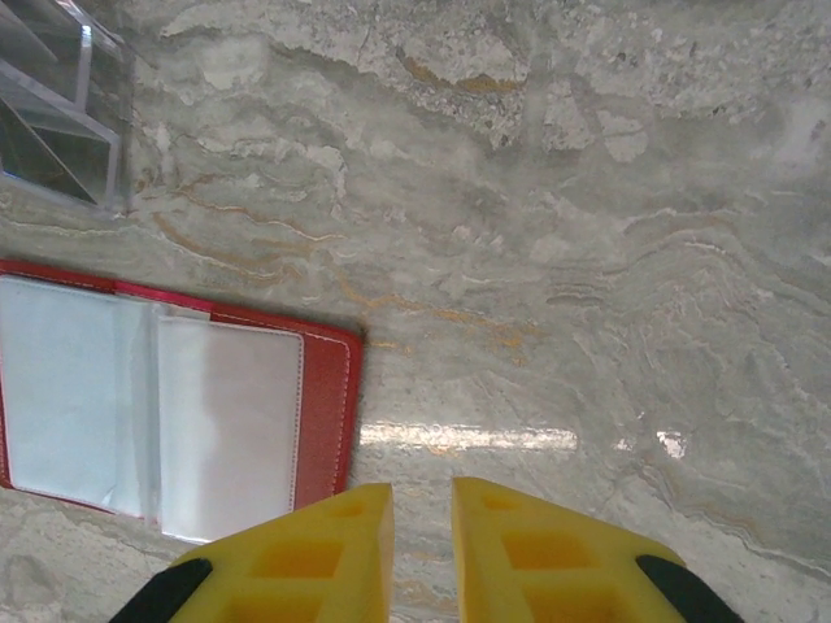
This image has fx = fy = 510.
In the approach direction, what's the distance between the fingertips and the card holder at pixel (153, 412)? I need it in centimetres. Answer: 9.1 centimeters
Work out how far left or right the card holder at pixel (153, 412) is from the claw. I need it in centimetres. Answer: 10.3 centimeters to the left
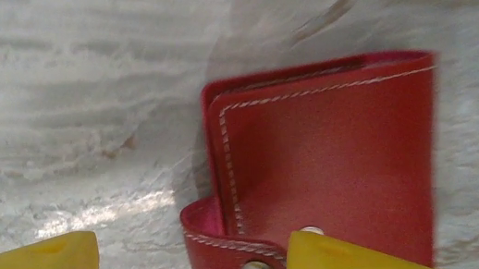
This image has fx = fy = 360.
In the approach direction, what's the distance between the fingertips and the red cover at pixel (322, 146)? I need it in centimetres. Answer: 3.0 centimeters
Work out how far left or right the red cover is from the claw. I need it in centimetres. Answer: 4.0 centimeters to the right
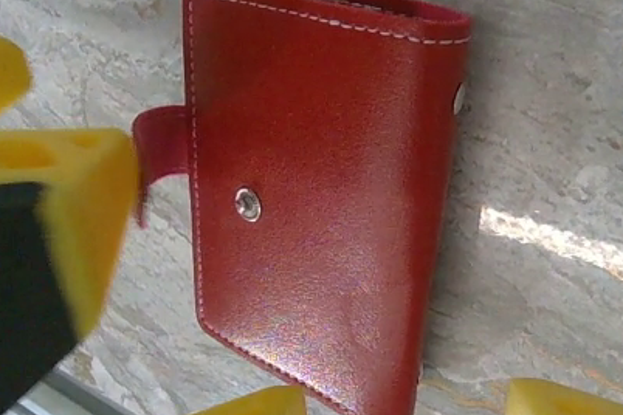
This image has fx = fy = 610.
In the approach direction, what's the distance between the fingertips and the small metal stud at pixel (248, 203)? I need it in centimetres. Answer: 6.9 centimeters
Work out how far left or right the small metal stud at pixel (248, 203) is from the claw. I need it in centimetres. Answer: 4.0 centimeters to the left
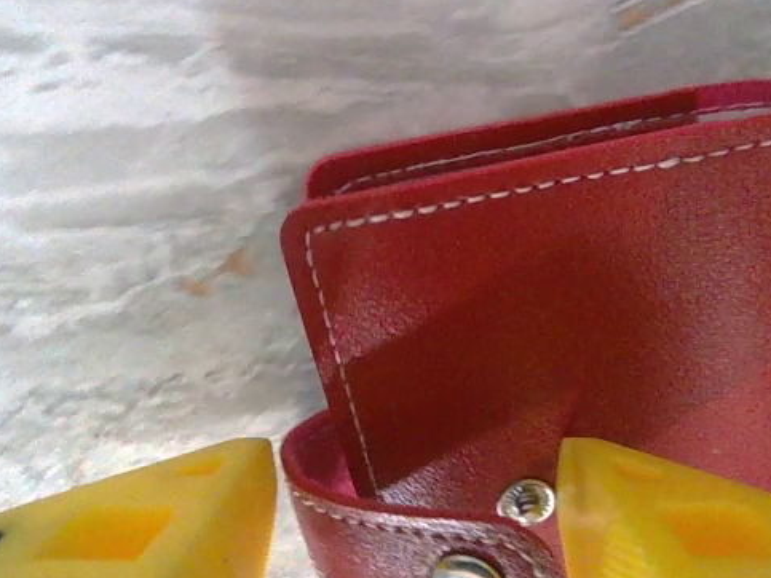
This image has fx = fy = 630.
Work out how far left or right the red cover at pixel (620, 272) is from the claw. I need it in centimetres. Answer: 2.6 centimeters to the right
